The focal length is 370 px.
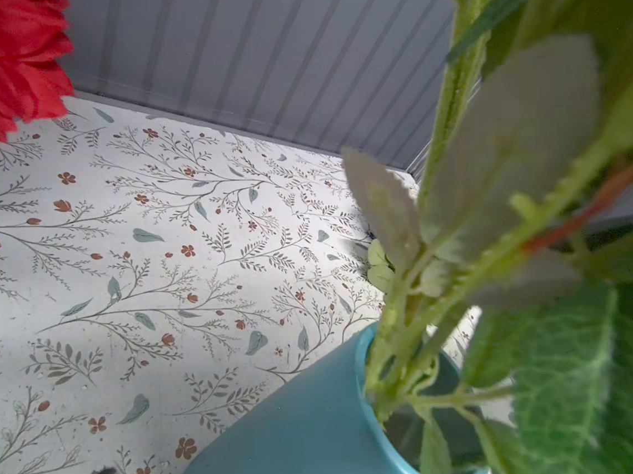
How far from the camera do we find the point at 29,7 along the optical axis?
106 millimetres

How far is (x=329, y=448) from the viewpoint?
0.454ft

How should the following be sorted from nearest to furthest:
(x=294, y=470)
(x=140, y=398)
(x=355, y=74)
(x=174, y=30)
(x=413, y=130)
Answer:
1. (x=294, y=470)
2. (x=140, y=398)
3. (x=174, y=30)
4. (x=355, y=74)
5. (x=413, y=130)

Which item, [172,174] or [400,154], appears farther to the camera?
[400,154]

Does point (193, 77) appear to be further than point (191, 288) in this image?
Yes

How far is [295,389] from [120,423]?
0.19 metres

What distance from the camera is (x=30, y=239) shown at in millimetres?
333

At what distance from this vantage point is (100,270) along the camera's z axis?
1.140ft

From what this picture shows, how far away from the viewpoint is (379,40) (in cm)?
67.5

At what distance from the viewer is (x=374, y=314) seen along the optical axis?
518mm

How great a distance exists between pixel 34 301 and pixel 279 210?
0.33 meters

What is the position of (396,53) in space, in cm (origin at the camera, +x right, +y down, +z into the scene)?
(14.2, -30.5, 71.0)

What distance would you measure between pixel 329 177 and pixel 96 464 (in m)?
0.55

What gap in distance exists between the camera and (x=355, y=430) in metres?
0.13

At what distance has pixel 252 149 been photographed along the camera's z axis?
0.63 m

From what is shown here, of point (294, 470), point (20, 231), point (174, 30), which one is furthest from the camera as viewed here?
point (174, 30)

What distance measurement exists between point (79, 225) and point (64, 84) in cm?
29.8

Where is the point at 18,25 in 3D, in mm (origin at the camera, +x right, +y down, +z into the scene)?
(-82, -53, 105)

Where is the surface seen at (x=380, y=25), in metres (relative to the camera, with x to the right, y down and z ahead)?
(0.105, -0.324, 0.656)

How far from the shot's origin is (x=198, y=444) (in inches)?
11.47

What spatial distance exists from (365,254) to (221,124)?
0.33 metres

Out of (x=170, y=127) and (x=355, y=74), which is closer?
(x=170, y=127)

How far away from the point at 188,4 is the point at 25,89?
485 mm
